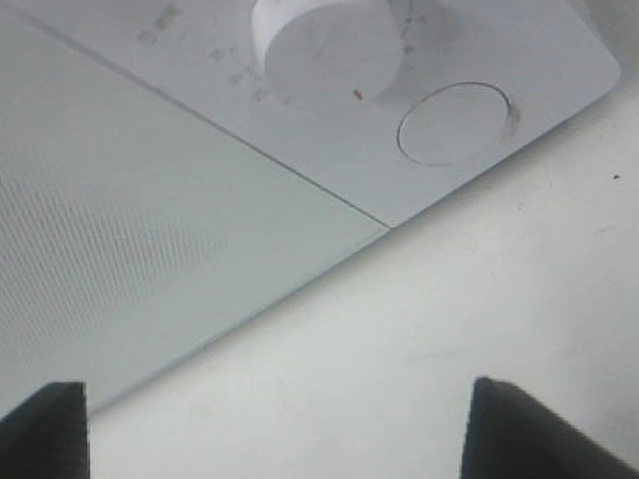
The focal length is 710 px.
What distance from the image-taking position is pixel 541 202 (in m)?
0.258

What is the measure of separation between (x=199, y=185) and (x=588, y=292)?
0.426 feet

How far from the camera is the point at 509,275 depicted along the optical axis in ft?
0.835

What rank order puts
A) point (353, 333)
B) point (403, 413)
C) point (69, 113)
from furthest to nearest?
1. point (353, 333)
2. point (403, 413)
3. point (69, 113)

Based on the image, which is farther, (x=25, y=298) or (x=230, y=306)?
(x=230, y=306)

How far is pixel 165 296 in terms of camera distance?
0.953 ft

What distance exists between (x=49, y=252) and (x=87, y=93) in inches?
3.12

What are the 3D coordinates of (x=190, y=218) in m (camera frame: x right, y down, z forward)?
(-0.046, -0.008, 0.251)

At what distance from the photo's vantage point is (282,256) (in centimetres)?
27.9

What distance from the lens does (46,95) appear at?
0.641ft

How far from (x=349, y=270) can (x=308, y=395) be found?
2.18 inches

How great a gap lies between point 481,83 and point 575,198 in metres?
0.058

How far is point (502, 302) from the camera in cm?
25.2

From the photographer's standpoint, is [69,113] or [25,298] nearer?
[69,113]

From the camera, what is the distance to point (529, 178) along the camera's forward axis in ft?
0.868

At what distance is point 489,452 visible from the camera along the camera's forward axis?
0.110 m

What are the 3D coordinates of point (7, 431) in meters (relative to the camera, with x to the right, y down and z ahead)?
(-0.042, 0.026, 0.094)

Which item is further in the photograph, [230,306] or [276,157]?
[230,306]

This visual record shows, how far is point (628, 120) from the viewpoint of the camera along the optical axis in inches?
9.75

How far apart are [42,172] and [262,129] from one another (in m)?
0.071

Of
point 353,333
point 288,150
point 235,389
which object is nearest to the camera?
point 288,150

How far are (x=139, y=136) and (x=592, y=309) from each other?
5.92 inches

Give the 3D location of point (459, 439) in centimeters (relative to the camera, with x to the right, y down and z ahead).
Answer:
(4.7, 6.7, 24.2)
